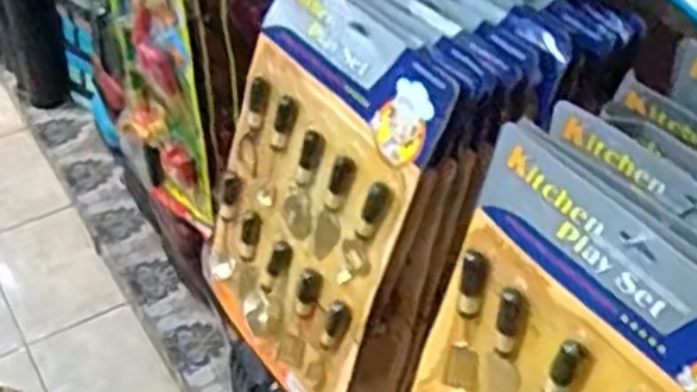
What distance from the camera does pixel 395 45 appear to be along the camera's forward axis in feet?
2.670

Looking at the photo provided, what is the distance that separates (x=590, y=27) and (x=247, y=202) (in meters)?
0.417

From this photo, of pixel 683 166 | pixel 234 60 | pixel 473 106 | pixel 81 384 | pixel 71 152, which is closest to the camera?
pixel 683 166

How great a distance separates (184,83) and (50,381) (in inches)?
38.28

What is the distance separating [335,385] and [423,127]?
304mm

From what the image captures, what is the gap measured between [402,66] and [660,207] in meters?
0.264

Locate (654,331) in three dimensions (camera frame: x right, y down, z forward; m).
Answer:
(0.210, 0.093, 0.617)

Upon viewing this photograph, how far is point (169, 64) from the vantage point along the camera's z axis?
134.8 centimetres

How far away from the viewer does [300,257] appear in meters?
0.938

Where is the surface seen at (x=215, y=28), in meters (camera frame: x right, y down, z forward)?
(-0.196, -0.247, 1.291)

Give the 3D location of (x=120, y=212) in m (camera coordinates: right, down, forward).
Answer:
(-0.582, 0.043, 2.238)

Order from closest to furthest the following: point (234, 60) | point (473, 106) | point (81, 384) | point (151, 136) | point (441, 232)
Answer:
point (473, 106), point (441, 232), point (234, 60), point (151, 136), point (81, 384)

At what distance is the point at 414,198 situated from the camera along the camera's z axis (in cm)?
80.4

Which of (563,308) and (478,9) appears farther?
(478,9)

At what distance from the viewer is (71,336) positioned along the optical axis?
2068 mm

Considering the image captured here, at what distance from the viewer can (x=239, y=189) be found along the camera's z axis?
1.013m

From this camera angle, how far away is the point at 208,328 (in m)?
1.964

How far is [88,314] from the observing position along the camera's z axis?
211.3cm

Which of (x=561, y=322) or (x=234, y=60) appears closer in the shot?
(x=561, y=322)

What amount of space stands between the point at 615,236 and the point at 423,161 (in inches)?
8.09

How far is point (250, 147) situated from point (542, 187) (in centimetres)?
42.9

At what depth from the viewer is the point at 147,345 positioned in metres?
2.011

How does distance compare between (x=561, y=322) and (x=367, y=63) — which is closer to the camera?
(x=561, y=322)
